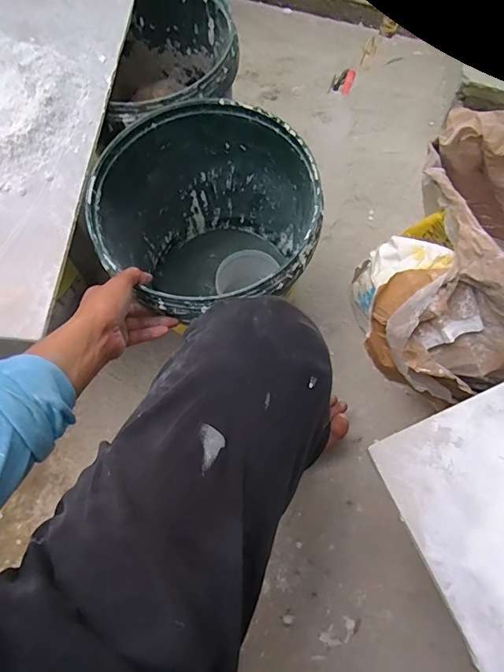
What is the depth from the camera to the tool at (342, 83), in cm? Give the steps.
Edge pixels: (351, 68), (342, 94)
Real span across the line of sight ≈ 6.8 cm
Apparent span = √((351 - 342)² + (94 - 68)²) = 28 px
Focal length ≈ 440 px
Depth = focal length · real span / apparent span = 440 · 6.8 / 28 = 106.9 cm
